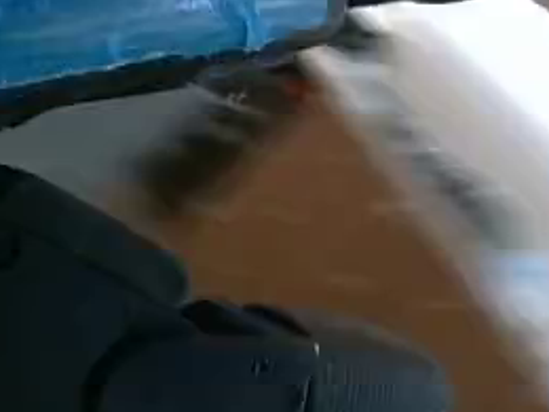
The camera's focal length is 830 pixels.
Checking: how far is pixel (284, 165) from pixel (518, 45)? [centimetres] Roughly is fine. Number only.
84
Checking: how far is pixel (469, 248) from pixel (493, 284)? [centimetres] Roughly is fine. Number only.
14
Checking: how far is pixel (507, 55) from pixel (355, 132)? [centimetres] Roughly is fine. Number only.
55
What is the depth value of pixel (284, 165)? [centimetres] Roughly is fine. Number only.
269
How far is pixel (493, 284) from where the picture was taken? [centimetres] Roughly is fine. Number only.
220
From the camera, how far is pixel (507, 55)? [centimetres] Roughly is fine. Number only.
258
